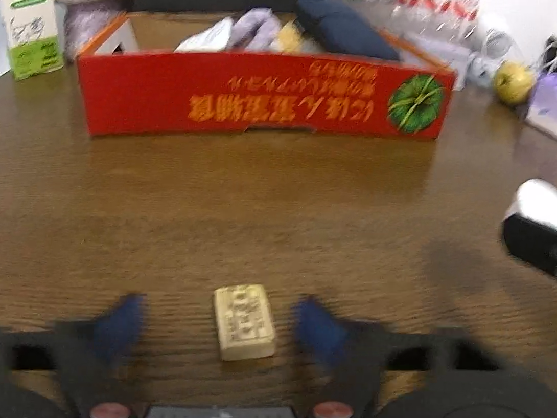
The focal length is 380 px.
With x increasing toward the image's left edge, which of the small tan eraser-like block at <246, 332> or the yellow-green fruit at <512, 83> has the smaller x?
the yellow-green fruit
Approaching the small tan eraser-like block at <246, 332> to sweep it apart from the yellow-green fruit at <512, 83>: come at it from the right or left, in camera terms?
right
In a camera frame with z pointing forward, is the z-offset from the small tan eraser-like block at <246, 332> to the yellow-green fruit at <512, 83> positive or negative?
positive
